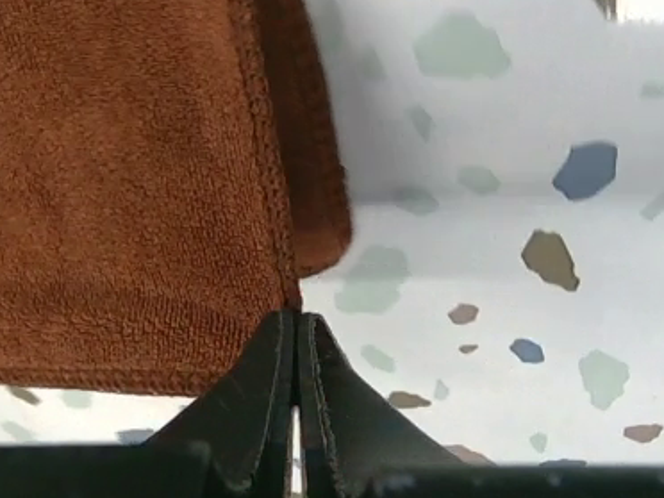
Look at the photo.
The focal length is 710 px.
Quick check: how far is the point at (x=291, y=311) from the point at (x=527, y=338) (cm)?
7.8

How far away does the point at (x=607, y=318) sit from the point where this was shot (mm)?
182

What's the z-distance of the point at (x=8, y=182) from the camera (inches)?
7.2

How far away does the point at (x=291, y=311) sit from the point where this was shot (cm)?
14.4

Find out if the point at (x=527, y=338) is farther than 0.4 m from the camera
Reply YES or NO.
NO.

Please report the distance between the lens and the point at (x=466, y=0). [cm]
14.4

